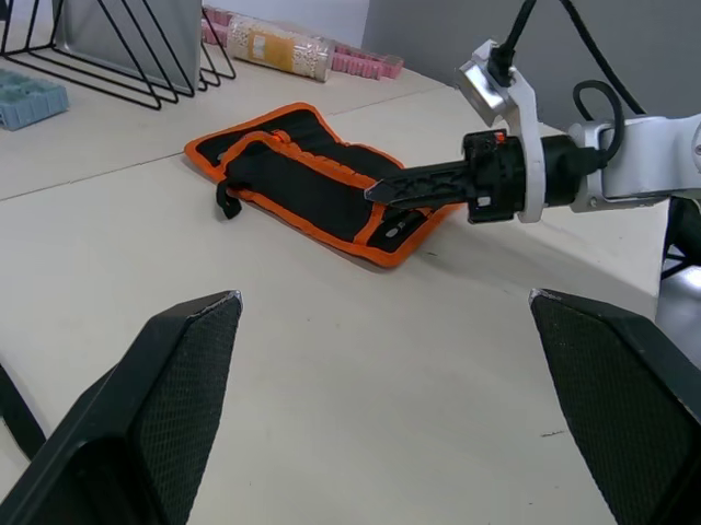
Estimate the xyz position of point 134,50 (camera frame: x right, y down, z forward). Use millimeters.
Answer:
(-226, -220, 445)

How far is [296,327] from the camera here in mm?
244

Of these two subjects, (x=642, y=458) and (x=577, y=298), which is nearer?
(x=642, y=458)

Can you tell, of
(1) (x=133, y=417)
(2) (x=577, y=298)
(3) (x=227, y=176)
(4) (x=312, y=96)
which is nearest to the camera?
(1) (x=133, y=417)

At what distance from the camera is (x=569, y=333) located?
3.37 inches

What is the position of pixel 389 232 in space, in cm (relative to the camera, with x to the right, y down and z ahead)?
(2.8, -2.2, 31.8)

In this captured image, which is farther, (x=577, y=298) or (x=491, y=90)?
(x=491, y=90)

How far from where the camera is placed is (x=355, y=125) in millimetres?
516

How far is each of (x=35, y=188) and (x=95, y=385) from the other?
30.8 cm

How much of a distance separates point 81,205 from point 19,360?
135 mm

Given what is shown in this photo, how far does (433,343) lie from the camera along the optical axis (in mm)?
254

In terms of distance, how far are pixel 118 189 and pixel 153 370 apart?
30.5 centimetres

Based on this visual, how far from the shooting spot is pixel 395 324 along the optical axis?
0.261m

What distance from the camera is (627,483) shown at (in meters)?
0.068

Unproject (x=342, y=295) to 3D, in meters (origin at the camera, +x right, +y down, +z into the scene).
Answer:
(-0.006, 0.022, 0.273)

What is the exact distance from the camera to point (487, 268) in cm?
32.8

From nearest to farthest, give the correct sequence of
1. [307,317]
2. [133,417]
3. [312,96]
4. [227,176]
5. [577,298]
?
[133,417] → [577,298] → [307,317] → [227,176] → [312,96]

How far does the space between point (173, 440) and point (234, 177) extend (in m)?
0.286

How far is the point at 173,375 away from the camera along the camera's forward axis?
0.065 meters

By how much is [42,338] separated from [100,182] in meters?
0.156

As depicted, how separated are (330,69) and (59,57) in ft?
1.113

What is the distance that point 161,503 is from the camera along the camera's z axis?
0.203 ft

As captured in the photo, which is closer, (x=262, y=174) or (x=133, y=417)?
(x=133, y=417)
